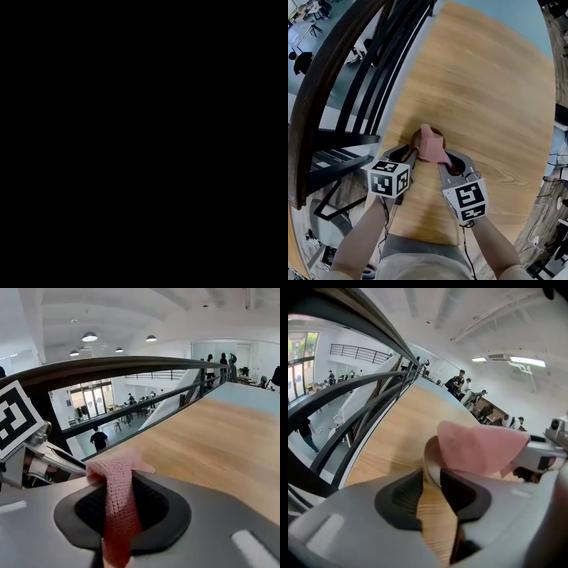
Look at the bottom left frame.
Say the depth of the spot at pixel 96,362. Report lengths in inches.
13.1
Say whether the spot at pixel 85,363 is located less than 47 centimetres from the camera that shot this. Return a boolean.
true
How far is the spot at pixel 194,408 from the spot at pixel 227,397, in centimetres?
42.5
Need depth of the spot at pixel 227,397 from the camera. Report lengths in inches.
28.8
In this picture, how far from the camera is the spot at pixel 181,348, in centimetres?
483.3
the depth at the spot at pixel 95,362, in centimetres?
33.2
